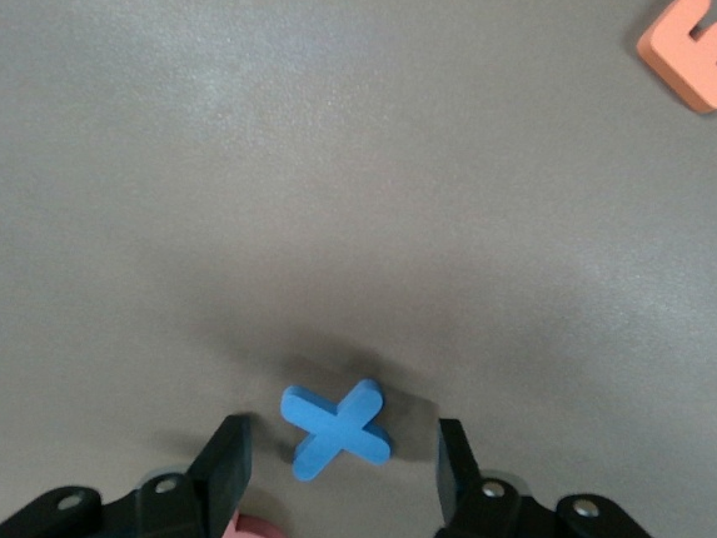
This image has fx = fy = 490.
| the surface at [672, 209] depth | 14.9cm. |
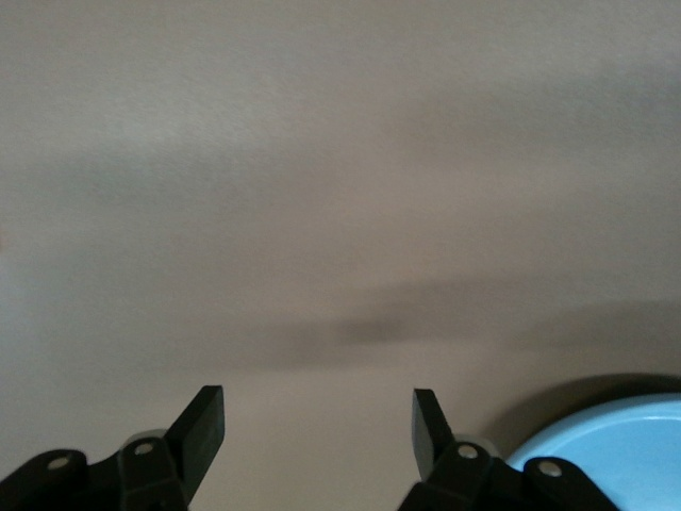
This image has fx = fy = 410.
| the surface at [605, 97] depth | 17.3cm. |
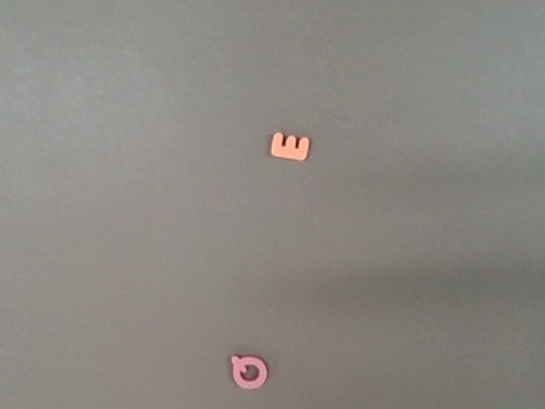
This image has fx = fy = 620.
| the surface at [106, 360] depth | 58.0cm. |
